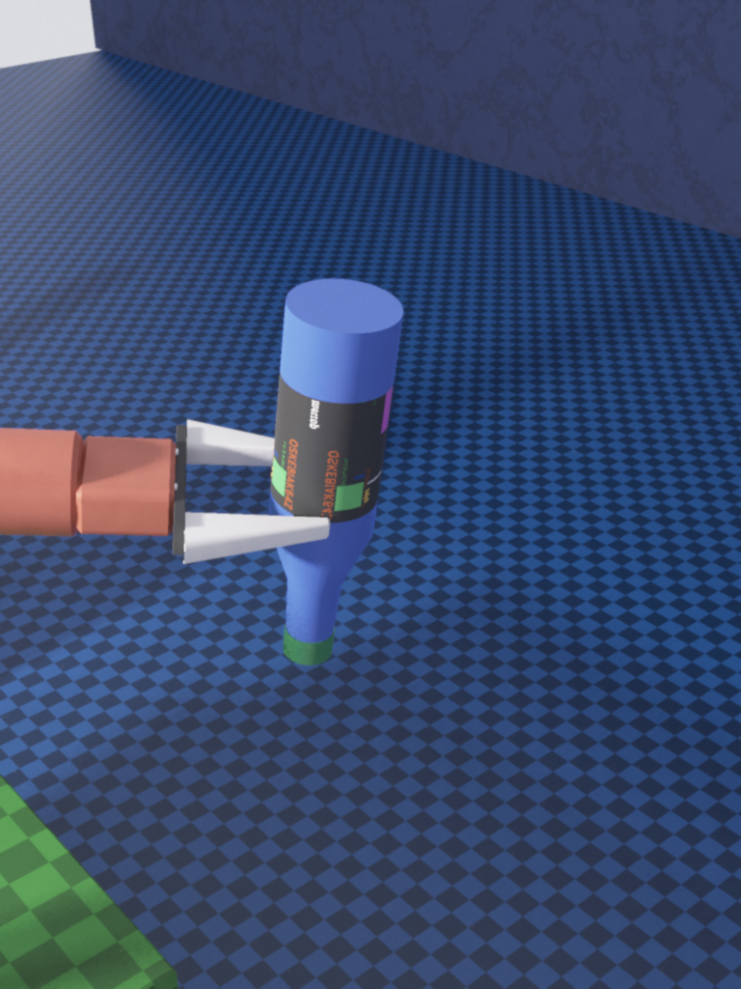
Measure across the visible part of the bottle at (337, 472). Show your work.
Actual span ≈ 5.8 cm
Edge pixels: (272, 467), (380, 476)
Apparent span = √((380 − 272)² + (476 − 467)²) = 108 px
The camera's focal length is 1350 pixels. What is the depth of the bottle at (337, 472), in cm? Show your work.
Distance = focal length × actual span / apparent span = 1350 × 5.8 / 108 = 72.5 cm
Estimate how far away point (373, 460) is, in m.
0.72
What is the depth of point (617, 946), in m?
1.67
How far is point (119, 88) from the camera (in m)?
5.51
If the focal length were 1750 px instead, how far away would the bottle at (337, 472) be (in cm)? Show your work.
Distance = focal length × actual span / apparent span = 1750 × 5.8 / 108 = 94.0 cm
